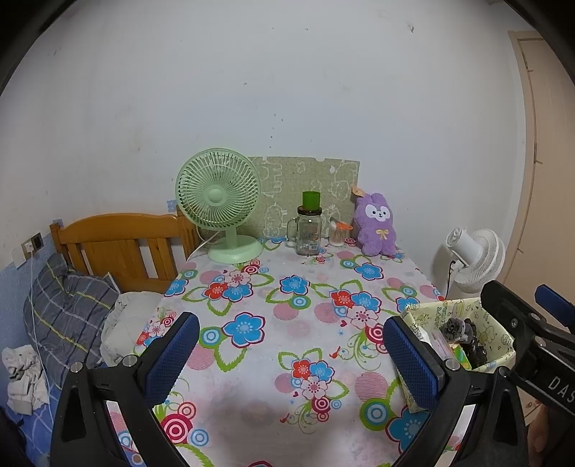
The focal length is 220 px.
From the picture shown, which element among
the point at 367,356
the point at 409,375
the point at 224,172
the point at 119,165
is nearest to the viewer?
the point at 409,375

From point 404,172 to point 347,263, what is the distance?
0.422 meters

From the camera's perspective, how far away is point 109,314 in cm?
60.2

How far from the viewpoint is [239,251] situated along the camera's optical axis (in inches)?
25.49

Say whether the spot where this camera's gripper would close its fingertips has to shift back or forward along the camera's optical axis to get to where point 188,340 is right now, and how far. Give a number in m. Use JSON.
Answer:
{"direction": "back", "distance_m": 0.035}

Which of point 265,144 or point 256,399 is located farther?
point 265,144

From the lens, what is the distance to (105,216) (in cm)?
66.9

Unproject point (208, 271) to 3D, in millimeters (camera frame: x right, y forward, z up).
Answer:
(-223, 578, -57)

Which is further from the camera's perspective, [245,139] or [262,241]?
[262,241]

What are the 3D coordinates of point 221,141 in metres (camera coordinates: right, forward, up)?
(-0.221, 0.633, 0.357)

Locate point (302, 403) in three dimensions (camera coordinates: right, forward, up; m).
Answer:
(0.018, 0.265, -0.221)

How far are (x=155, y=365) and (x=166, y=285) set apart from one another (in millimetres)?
896

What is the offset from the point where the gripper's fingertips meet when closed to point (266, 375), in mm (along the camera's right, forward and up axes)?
(-36, 180, -162)

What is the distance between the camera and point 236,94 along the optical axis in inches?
22.14

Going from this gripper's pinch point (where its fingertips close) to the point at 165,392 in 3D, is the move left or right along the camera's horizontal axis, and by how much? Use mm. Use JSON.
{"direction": "left", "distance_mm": 51}

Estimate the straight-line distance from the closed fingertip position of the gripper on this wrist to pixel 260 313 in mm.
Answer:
332

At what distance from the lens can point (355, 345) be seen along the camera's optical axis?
0.365 metres

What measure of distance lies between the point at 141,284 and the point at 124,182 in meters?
0.449

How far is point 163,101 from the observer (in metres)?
0.539

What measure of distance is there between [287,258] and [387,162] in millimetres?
489

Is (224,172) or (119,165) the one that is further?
(119,165)

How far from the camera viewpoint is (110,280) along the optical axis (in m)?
0.757

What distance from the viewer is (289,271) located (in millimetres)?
591

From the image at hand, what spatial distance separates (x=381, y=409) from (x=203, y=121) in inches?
33.62

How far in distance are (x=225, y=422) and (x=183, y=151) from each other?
2.471ft

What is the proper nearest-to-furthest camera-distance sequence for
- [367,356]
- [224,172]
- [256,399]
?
[256,399] → [367,356] → [224,172]

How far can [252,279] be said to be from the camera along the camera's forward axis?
555 mm
